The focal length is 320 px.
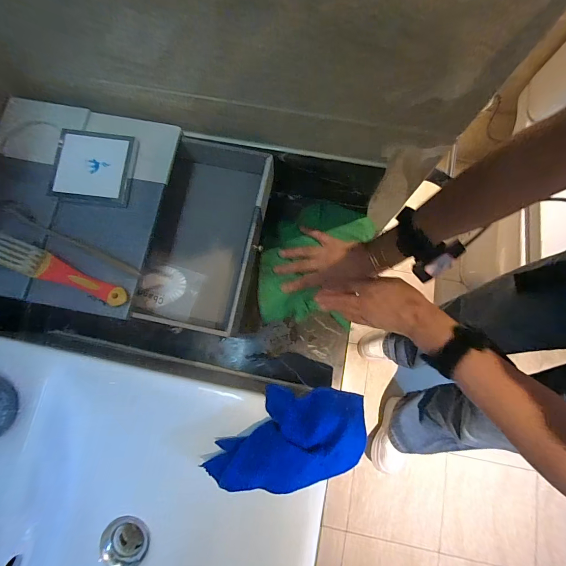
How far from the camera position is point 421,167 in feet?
1.37

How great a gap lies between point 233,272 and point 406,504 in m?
1.09

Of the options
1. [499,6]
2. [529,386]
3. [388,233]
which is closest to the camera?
[499,6]

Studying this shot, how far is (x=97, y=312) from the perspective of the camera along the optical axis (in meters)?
0.36

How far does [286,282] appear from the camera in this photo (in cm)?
48.2

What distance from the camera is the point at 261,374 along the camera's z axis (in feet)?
1.55

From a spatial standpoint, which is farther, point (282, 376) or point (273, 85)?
point (282, 376)

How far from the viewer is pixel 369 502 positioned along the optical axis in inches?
41.29

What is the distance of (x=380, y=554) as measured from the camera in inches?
40.18

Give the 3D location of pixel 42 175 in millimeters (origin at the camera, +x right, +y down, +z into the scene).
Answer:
(-296, -133, 389)

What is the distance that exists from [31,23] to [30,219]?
0.655 feet

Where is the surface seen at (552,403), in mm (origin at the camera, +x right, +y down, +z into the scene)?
(232, 104, 271)

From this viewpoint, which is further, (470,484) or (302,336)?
(470,484)

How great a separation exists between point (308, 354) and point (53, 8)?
479 millimetres

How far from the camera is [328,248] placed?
47.6 cm

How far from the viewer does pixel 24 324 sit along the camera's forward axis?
0.45 m

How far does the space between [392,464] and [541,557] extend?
0.54m

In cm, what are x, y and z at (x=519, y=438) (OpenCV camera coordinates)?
(21.0, 13.8, 28.0)

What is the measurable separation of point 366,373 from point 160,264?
920 millimetres

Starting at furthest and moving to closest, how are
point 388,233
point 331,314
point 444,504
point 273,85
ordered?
point 444,504 > point 331,314 > point 388,233 > point 273,85

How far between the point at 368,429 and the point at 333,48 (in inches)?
43.66

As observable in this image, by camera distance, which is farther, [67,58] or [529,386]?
[67,58]

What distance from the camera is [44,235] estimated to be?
0.36m
